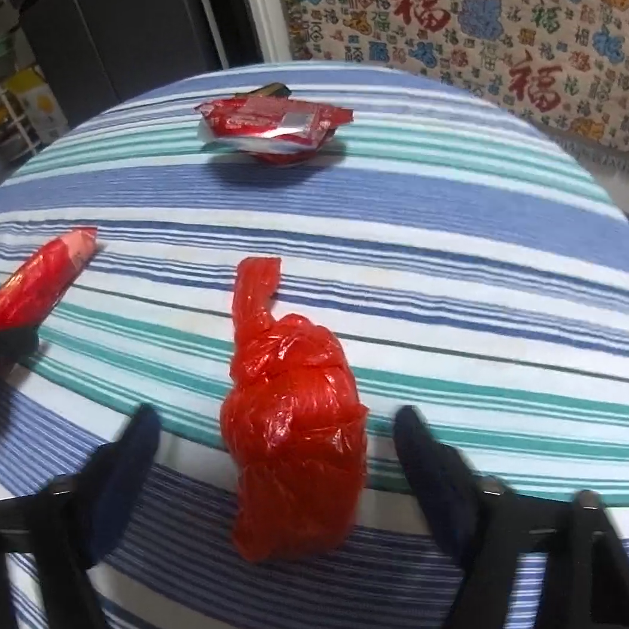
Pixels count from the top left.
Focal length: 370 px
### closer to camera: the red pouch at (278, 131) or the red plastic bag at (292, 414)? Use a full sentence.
Looking at the red pouch at (278, 131) and the red plastic bag at (292, 414), the camera sits closer to the red plastic bag.

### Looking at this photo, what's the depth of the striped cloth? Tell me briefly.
The striped cloth sits 15.8 centimeters from the camera.

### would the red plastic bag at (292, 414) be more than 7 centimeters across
No

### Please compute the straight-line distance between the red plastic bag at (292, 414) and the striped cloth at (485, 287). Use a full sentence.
The distance separating the red plastic bag at (292, 414) and the striped cloth at (485, 287) is roughly 11.8 centimeters.

